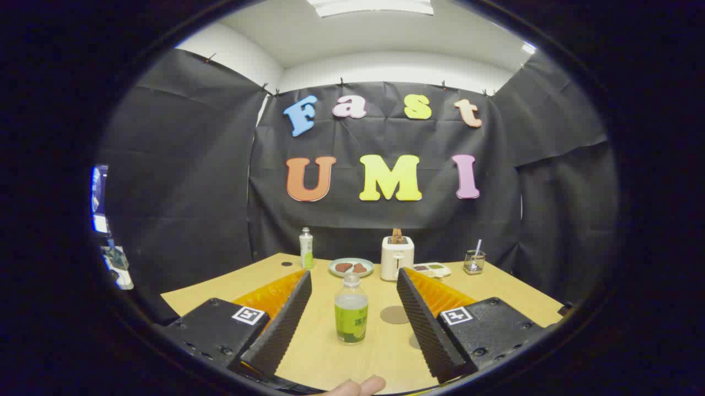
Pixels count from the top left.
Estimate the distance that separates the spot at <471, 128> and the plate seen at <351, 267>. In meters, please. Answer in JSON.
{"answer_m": 1.224}
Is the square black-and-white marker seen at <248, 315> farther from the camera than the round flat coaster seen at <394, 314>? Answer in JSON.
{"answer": false}
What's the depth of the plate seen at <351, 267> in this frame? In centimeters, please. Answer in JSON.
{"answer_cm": 74.6}
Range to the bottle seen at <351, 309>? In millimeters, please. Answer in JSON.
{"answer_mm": 229}
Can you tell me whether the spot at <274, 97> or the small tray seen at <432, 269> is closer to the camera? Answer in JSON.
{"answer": "small tray seen at <432, 269>"}
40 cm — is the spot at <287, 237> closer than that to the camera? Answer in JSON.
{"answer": false}
